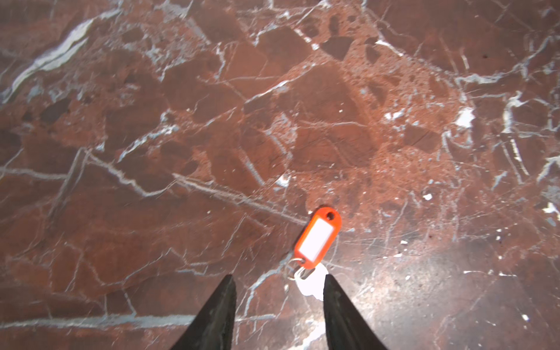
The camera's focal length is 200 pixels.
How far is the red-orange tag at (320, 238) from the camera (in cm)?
14.7
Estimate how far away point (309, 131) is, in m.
0.172
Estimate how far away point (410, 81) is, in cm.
18.1
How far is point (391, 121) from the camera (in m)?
0.175
